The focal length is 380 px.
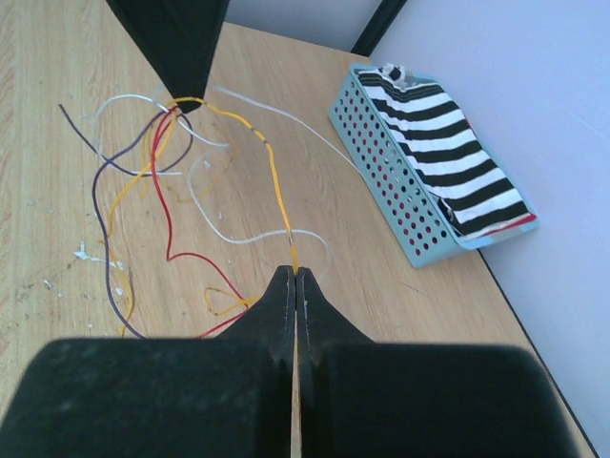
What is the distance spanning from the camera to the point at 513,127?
0.549 meters

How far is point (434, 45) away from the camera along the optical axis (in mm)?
650

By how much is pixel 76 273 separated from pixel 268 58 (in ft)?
1.421

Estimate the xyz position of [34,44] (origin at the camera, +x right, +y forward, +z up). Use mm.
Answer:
(-292, 398, 200)

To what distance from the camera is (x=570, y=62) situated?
48.4cm

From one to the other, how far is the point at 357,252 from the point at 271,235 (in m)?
0.112

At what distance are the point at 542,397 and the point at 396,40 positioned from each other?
31.62 inches

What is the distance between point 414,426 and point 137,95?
0.475m

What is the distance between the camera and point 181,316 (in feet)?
1.055

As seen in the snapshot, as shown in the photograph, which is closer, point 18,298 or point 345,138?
point 18,298

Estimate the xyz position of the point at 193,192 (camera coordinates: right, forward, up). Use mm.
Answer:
(-119, 393, 41)

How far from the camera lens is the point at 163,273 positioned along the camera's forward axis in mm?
333

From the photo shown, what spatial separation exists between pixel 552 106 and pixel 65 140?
1.940ft

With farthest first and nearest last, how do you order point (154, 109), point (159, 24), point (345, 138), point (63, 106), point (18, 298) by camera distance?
point (345, 138) > point (154, 109) > point (63, 106) > point (18, 298) > point (159, 24)

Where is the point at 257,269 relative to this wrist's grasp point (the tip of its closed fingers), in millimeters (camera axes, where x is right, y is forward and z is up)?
(-44, 230, -21)

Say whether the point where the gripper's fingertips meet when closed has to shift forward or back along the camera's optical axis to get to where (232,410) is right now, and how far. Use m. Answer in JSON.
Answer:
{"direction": "back", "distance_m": 0.116}

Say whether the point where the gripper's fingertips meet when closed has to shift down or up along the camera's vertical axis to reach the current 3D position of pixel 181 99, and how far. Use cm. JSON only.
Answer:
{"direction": "up", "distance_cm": 9.6}

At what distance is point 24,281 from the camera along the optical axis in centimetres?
28.2

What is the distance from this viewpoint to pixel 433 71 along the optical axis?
65.6 centimetres

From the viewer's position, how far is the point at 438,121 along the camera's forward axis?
56.9 centimetres

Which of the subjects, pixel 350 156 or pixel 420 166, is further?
pixel 350 156

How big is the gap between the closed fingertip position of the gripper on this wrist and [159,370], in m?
0.117

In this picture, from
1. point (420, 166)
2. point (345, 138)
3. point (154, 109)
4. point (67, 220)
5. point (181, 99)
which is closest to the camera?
point (181, 99)

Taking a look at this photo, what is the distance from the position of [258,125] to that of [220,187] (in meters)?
0.126

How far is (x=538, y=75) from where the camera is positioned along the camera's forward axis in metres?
0.515

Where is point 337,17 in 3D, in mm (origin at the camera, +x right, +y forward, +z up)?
(59, 711, 408)

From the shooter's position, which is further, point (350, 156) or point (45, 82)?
point (350, 156)
